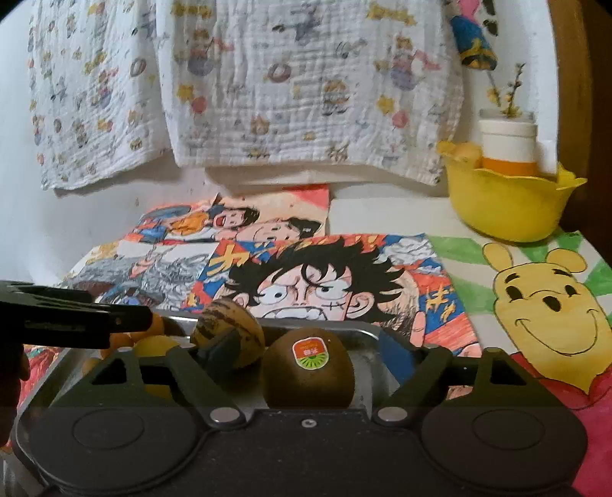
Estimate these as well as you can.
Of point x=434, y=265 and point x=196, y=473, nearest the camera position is point x=196, y=473.
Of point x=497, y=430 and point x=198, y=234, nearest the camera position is point x=497, y=430.
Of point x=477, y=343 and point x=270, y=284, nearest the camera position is point x=477, y=343.
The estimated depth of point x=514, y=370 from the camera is 6.6 cm.
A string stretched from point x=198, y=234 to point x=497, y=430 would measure 43.4 cm.
